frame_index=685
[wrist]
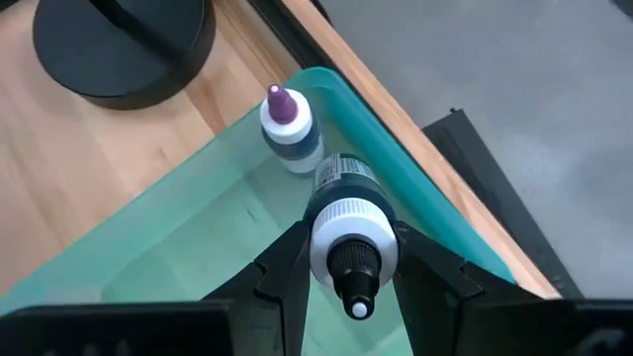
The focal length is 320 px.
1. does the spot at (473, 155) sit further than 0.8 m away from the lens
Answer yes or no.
no
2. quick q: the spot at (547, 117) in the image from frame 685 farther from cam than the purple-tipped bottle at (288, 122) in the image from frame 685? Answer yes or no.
yes
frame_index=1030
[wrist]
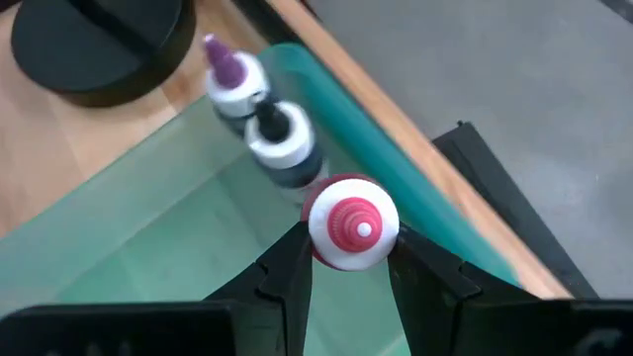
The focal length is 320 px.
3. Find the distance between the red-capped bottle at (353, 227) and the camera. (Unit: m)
about 0.090 m
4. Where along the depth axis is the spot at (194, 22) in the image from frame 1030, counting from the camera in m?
about 0.285 m
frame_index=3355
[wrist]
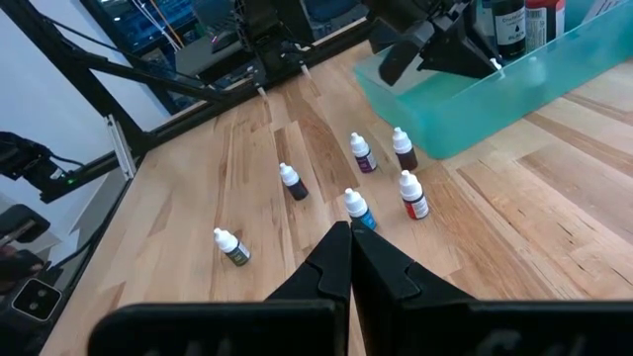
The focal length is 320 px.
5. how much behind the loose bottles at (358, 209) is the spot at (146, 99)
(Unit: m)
about 2.473 m
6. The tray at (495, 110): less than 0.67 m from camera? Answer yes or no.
yes
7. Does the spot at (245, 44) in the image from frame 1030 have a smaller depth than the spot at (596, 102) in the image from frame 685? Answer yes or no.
yes
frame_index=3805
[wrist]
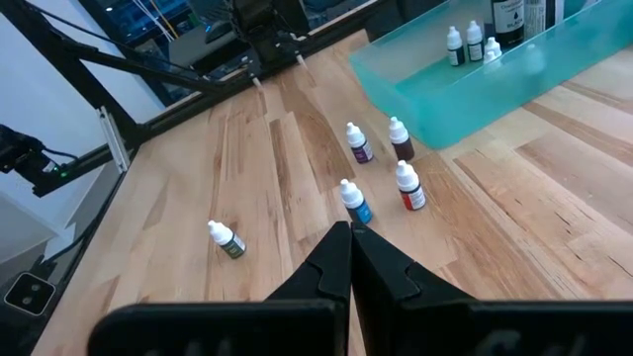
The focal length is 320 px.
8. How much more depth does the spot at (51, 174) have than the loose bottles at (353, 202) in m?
about 0.441 m
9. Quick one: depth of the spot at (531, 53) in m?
about 0.286 m
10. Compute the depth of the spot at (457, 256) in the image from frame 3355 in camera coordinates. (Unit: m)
about 0.243 m
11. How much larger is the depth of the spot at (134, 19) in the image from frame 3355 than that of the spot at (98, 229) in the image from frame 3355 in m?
about 2.688 m
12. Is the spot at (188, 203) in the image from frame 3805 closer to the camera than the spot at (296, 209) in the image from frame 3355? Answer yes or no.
no
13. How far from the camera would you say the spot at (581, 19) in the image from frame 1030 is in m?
about 1.207 m
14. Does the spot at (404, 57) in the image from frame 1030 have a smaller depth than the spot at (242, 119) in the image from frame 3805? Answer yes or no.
no
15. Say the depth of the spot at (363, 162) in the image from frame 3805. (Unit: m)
about 0.355 m
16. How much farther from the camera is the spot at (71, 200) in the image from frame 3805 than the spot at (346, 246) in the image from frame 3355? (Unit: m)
2.489 m
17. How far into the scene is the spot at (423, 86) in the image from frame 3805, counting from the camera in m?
about 0.423 m
